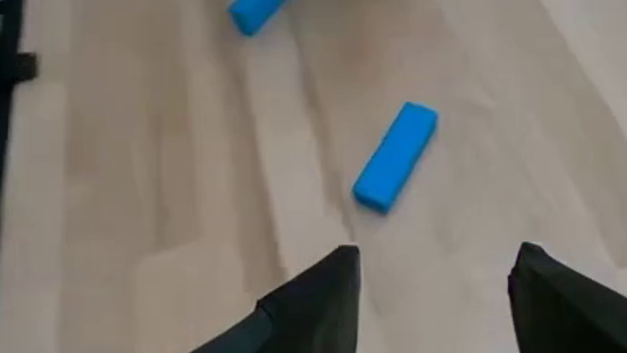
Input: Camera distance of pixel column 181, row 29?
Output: About 17.6 inches
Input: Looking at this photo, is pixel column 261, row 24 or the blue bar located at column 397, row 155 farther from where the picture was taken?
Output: Pixel column 261, row 24
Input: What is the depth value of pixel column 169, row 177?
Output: About 14.7 inches
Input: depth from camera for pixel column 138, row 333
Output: About 12.7 inches
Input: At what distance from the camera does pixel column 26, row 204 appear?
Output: About 15.3 inches
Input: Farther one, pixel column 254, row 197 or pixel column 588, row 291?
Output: Pixel column 254, row 197
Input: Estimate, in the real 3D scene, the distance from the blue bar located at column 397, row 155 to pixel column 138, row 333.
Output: About 7.5 inches
